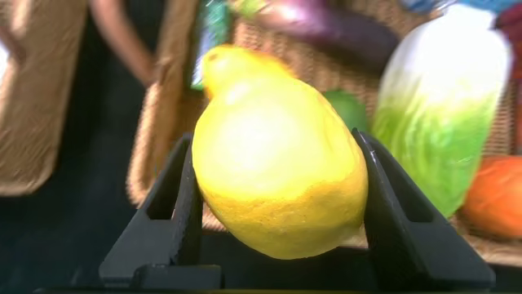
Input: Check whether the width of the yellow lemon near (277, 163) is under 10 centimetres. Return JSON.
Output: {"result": true}
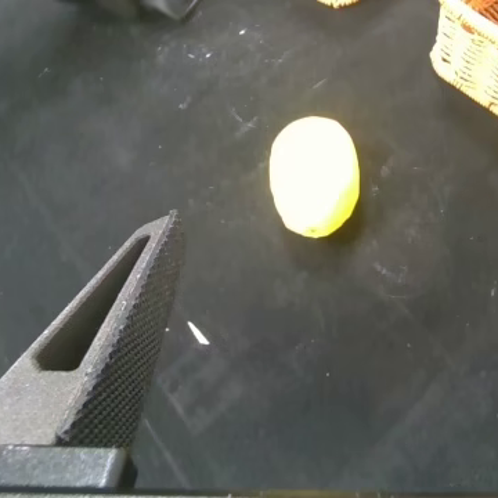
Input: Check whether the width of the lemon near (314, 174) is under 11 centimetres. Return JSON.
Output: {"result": true}
